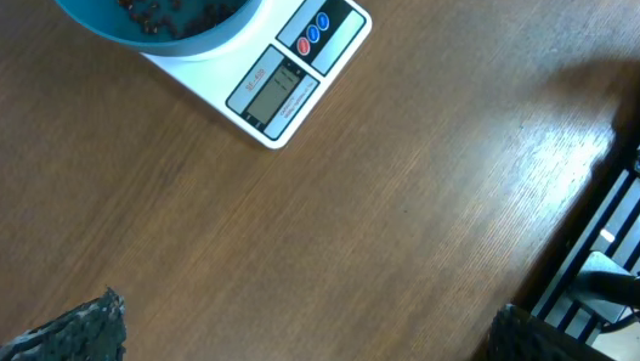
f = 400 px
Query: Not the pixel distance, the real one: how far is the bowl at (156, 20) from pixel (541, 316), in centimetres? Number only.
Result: 41.6
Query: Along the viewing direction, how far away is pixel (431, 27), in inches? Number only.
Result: 14.9
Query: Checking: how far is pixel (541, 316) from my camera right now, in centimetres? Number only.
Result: 34.1
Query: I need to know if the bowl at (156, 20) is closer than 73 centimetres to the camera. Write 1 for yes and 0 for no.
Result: 1
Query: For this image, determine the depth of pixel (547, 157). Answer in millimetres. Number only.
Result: 373
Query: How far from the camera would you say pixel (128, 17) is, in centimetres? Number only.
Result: 32.2
